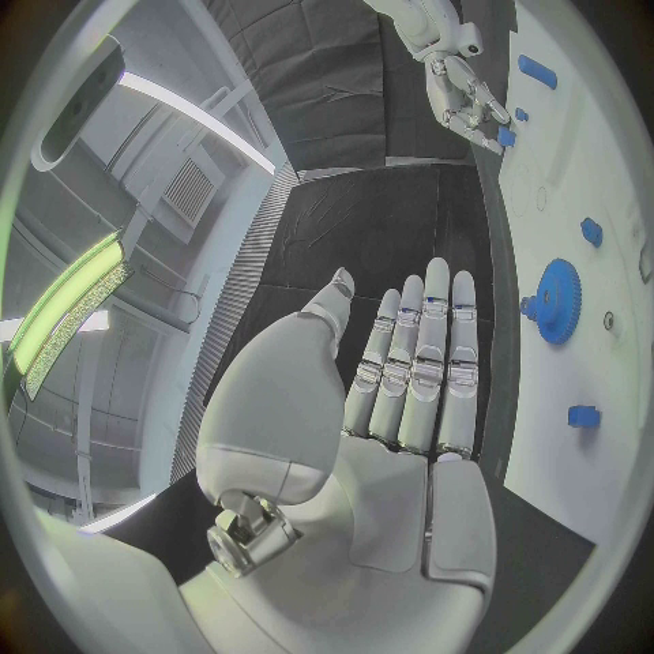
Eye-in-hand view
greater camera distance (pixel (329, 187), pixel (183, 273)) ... pixel (183, 273)
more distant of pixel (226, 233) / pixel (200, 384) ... pixel (226, 233)
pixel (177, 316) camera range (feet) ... 5
